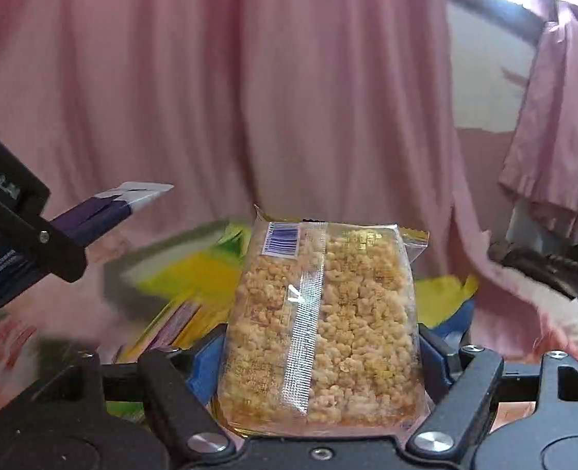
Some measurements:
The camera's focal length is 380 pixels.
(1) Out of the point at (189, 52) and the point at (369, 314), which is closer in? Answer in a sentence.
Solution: It's the point at (369, 314).
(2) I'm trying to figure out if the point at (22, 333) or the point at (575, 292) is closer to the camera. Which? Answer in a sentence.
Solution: The point at (22, 333) is nearer.
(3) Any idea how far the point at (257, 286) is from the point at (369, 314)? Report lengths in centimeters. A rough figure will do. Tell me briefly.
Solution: 4 cm
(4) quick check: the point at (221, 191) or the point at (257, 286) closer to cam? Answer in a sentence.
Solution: That's the point at (257, 286).
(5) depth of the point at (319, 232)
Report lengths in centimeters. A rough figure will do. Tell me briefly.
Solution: 16 cm or so.
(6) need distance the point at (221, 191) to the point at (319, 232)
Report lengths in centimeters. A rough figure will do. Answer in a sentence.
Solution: It comes to 43 cm.
